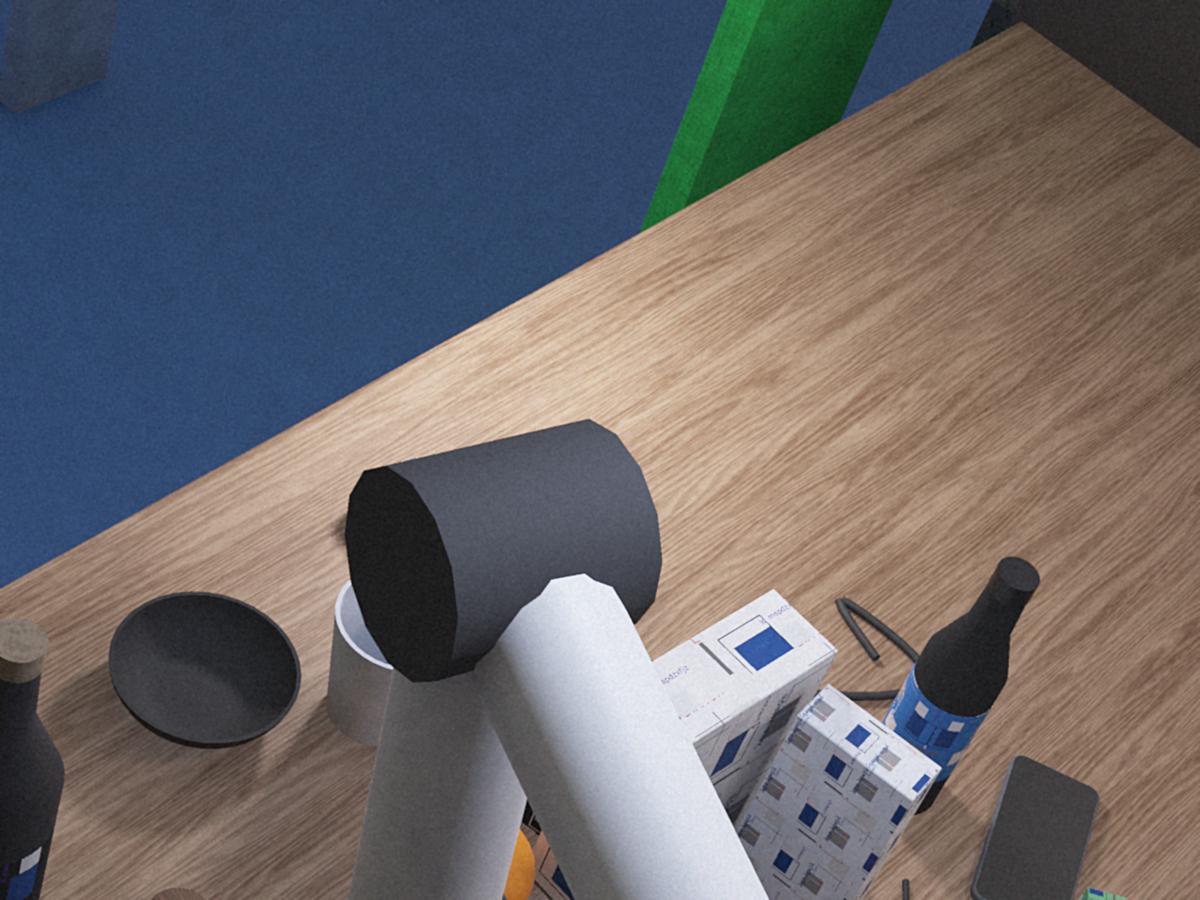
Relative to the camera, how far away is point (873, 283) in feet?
7.36

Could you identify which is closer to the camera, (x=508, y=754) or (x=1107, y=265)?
(x=508, y=754)

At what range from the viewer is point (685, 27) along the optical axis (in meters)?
4.05

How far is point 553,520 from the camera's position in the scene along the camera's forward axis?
3.912 ft

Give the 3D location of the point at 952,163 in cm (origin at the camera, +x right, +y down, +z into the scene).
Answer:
(33.0, -26.8, 240.3)

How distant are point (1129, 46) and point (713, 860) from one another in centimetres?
157.2

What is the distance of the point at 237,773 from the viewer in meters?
1.70

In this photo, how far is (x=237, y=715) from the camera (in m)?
1.72

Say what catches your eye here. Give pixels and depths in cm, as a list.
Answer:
- bowl [204, 669]: 174.2 cm
- bottle [962, 673]: 172.8 cm

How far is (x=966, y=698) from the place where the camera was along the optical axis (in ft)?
5.70

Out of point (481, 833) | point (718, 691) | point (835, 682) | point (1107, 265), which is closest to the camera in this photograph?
point (481, 833)

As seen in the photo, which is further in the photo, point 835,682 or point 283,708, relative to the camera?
point 835,682

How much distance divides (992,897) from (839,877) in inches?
6.59

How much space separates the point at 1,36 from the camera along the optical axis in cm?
357.2

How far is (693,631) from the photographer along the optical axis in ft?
6.22

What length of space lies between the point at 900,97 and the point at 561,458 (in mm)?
1323

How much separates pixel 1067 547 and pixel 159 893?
0.84 metres

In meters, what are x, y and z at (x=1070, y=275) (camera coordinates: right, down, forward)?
(0.428, -0.159, 2.332)
